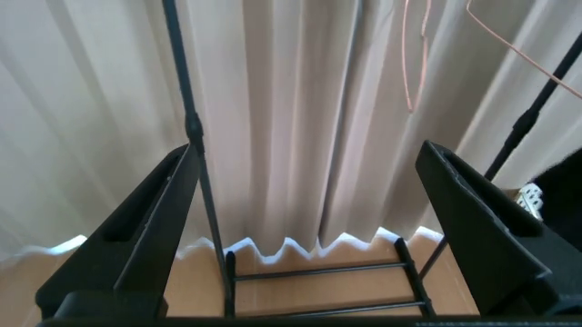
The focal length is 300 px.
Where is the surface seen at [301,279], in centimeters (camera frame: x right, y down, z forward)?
(5.9, 48.4, 124.1)

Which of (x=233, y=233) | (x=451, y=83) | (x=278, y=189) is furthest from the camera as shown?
(x=233, y=233)

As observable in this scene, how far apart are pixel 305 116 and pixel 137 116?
0.47 meters

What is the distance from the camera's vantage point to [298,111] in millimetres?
894

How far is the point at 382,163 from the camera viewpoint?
1.01 m

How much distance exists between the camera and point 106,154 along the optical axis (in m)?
0.94

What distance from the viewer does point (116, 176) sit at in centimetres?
100.7

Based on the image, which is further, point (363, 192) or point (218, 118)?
point (363, 192)

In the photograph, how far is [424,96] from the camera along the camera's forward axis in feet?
2.73

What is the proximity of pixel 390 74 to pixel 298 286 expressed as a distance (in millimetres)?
884

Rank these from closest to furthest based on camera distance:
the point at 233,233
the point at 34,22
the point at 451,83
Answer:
the point at 34,22 → the point at 451,83 → the point at 233,233

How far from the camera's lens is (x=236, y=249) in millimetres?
1338

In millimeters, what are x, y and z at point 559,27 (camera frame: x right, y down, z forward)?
(694, -345, 753)

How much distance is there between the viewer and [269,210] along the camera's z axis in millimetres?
1098

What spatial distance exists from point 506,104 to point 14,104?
142.4 cm

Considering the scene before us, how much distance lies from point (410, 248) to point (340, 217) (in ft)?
1.36

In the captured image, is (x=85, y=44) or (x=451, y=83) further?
(x=451, y=83)

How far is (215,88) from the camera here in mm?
792

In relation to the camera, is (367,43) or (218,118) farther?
(218,118)

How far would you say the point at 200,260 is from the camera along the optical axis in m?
1.30

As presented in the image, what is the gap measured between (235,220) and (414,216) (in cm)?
73.6

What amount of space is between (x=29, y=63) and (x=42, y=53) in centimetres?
4.9

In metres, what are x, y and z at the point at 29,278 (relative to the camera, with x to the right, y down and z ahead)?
(-1.046, 0.470, 1.203)
